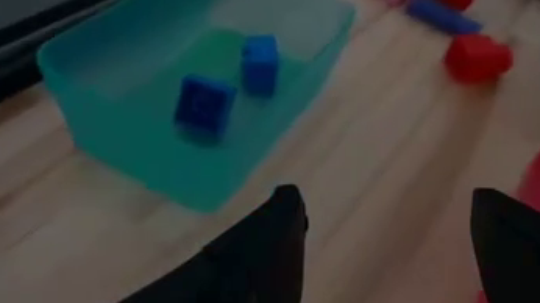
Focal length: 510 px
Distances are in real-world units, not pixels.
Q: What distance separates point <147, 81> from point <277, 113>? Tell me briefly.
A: Somewhere around 0.117 metres.
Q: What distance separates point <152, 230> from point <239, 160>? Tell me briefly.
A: Somewhere around 0.064 metres.
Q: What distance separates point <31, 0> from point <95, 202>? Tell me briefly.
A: Somewhere around 1.719 metres.
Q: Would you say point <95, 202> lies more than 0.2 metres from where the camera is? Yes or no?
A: Yes.
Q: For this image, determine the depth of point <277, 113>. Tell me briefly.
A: Approximately 0.314 metres.
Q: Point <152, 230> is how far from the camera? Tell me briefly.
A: Point <152, 230> sits about 0.305 metres away.
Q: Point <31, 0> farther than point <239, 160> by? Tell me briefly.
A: The gap is 1.496 metres.
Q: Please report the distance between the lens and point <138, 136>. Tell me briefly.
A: Around 0.281 metres.
